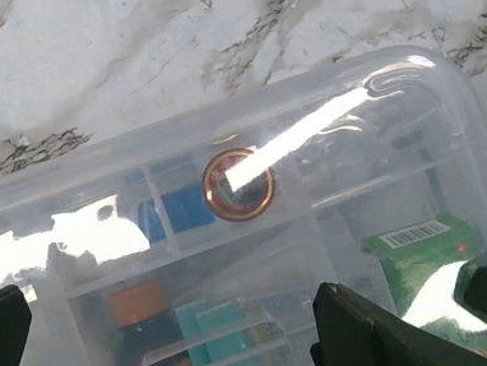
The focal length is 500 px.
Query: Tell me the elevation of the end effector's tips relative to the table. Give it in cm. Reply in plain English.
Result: I'd estimate 13.6 centimeters.
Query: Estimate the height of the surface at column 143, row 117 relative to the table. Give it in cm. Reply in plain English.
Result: It's 0.0 centimeters up.
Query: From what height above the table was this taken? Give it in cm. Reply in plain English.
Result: It's 28.5 centimeters up.
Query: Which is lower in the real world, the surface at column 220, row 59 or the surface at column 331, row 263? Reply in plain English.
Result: It's the surface at column 220, row 59.
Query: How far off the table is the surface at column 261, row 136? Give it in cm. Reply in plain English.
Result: Its height is 12.8 centimeters.
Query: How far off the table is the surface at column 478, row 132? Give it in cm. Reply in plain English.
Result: It's 13.0 centimeters up.
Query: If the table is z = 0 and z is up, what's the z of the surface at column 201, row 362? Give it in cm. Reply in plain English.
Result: Its height is 13.0 centimeters.
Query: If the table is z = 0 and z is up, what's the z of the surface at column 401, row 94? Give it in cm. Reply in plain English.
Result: It's 13.0 centimeters up.
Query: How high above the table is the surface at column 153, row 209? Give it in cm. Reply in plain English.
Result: It's 12.9 centimeters up.
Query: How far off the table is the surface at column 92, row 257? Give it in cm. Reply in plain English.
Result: It's 13.0 centimeters up.
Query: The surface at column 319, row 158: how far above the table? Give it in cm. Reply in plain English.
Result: Its height is 12.7 centimeters.
